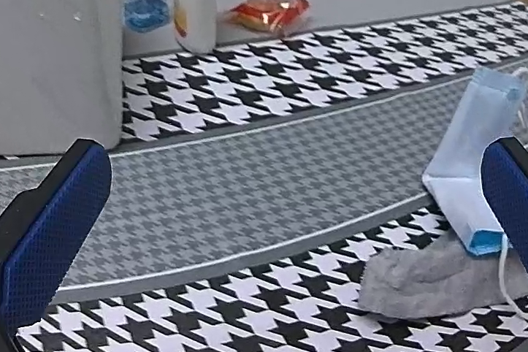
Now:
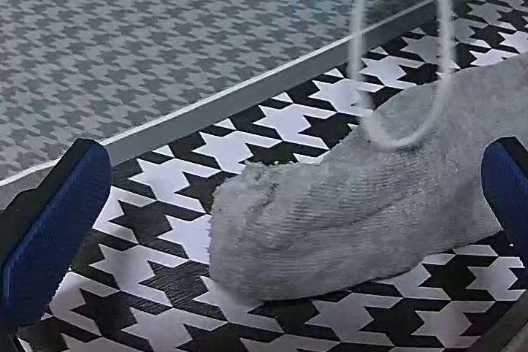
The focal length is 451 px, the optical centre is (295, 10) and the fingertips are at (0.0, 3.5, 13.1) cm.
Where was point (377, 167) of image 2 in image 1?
[450, 252]
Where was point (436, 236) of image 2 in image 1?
[479, 294]
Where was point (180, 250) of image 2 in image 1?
[334, 299]
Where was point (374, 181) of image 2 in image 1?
[448, 259]
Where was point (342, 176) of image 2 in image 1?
[432, 255]
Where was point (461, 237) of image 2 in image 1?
[494, 298]
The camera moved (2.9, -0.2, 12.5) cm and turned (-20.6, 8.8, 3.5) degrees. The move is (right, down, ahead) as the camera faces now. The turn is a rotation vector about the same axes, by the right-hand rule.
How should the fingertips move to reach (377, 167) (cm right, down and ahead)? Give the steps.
Same point in image 1: (450, 252)
Lens distortion: too large to triangulate
Depth ≈ 12.1 cm
Right of the camera ≈ 2.3 cm
Down from the camera ≈ 4.5 cm
From the fingertips = (right, down, depth) − fingertips = (2.3, 4.5, 12.1) − (0.0, 3.5, 13.1) = (2.3, 1.0, -1.0) cm
Is that point where the fingertips would close? maybe
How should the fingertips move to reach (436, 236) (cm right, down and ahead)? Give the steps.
Same point in image 1: (479, 294)
Lens distortion: too large to triangulate
Depth ≈ 12.4 cm
Right of the camera ≈ 4.4 cm
Down from the camera ≈ 7.1 cm
From the fingertips = (right, down, depth) − fingertips = (4.4, 7.1, 12.4) − (0.0, 3.5, 13.1) = (4.4, 3.6, -0.7) cm
Is that point where the fingertips would close? no
